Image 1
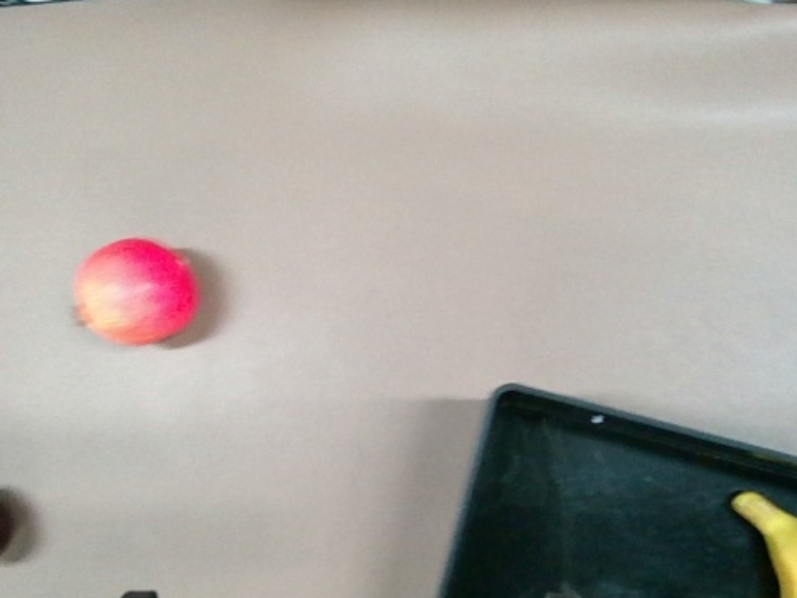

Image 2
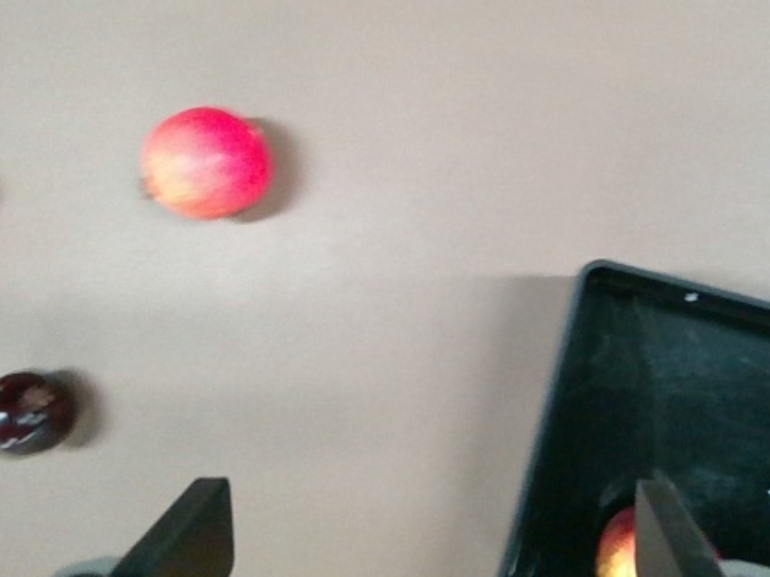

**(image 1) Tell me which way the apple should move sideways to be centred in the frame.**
Right.

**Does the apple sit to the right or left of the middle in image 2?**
Left.

